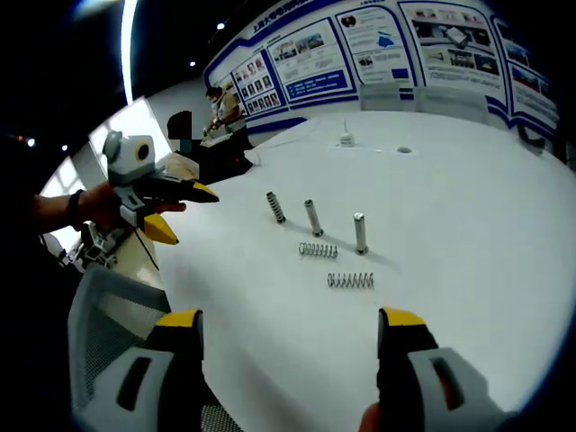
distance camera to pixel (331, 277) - 0.209 m.
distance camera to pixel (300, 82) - 2.107 m.
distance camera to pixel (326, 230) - 0.278 m.
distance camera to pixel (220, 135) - 2.230 m.
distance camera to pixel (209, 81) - 3.257 m.
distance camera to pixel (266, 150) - 0.739 m.
